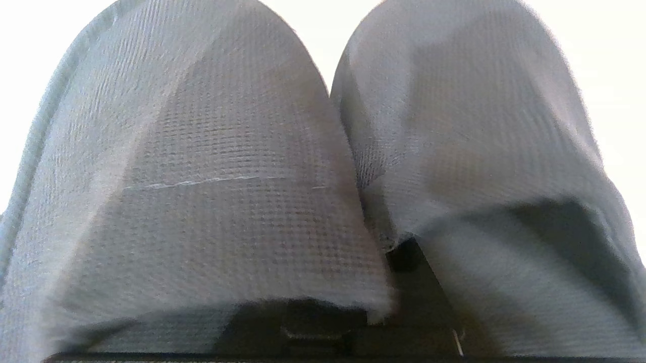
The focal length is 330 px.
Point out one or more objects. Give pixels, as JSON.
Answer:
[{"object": "slippers", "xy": [323, 167]}]

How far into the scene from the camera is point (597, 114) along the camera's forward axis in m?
0.39

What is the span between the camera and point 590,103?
38.9 cm
